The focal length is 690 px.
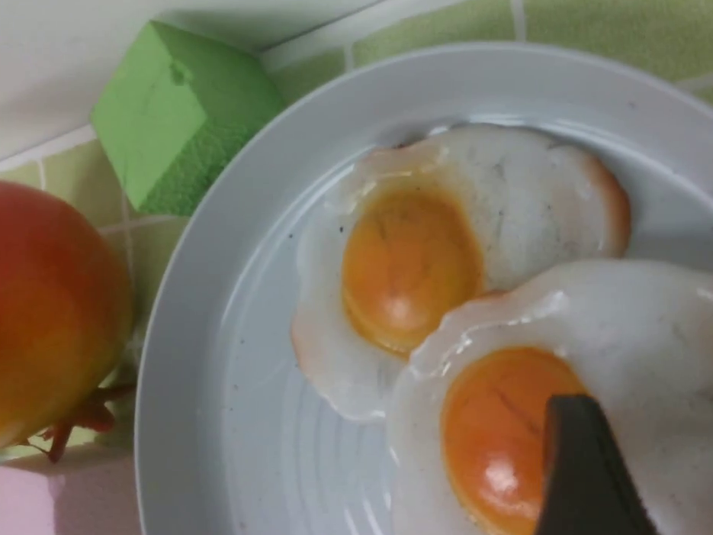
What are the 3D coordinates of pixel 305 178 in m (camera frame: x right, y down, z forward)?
(-0.013, -0.022, 0.177)

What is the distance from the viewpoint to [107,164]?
245mm

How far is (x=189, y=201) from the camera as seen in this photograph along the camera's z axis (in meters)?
0.188

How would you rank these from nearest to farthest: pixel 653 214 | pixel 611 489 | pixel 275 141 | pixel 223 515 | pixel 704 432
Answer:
pixel 611 489, pixel 704 432, pixel 653 214, pixel 275 141, pixel 223 515

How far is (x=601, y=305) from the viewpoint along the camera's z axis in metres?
0.122

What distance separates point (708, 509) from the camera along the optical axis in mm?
107

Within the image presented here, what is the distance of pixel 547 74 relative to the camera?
13.1 cm

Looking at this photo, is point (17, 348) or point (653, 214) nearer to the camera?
point (653, 214)

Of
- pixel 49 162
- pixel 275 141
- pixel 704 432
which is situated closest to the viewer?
pixel 704 432

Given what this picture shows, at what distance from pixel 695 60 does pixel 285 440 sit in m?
0.136

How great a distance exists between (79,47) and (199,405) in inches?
4.06

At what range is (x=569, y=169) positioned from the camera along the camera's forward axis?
0.455 ft

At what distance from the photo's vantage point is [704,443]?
10.8cm

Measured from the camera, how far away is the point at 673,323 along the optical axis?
11.4 cm

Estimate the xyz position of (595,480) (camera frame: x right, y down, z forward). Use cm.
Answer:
(3.1, 2.8, 8.7)

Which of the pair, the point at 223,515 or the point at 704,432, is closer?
the point at 704,432

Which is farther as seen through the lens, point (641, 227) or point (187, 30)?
point (187, 30)

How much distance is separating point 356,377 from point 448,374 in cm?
3.3

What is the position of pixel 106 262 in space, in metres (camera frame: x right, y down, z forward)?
(-0.074, -0.001, 0.213)

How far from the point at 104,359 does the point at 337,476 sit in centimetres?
7.9

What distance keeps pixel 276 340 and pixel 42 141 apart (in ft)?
0.439

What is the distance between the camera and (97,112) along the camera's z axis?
0.631 feet

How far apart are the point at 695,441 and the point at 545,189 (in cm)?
5.7
